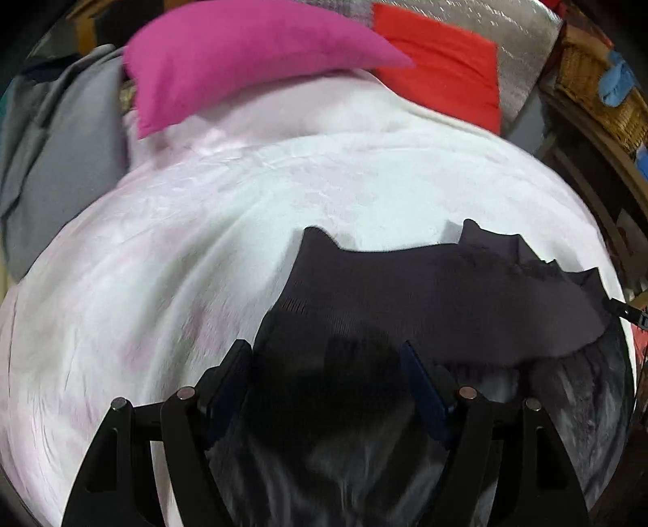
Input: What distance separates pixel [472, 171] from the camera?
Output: About 31.9cm
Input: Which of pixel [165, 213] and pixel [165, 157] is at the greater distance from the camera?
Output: Pixel [165, 157]
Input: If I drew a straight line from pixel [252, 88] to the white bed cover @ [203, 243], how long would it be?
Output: About 26.0cm
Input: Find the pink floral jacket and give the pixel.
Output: Not in the image
